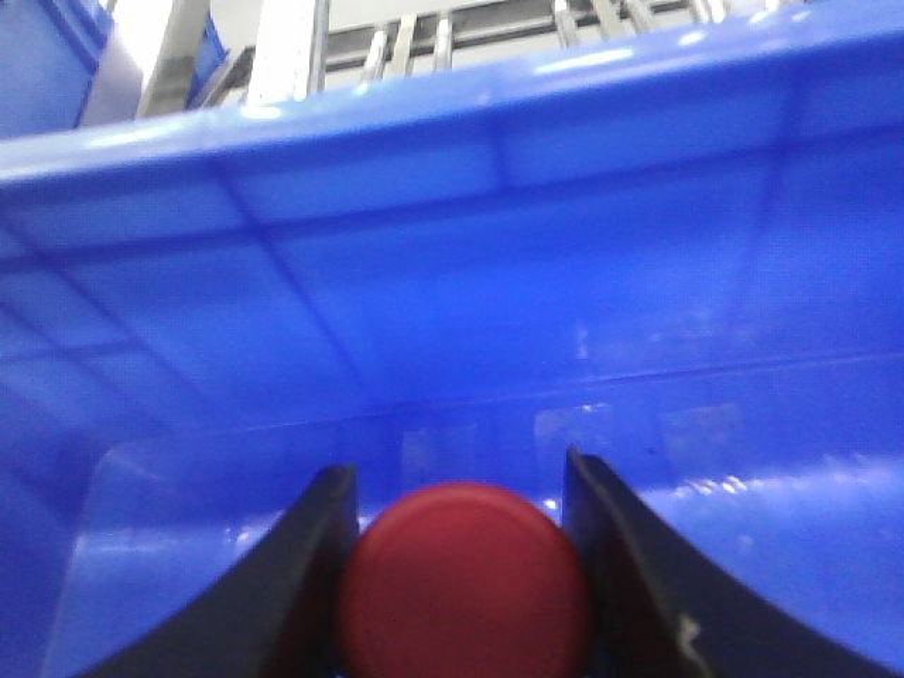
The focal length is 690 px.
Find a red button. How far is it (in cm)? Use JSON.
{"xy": [466, 585], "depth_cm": 9.1}
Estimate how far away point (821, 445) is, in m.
0.253
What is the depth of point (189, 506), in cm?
28.4
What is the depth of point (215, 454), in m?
0.293
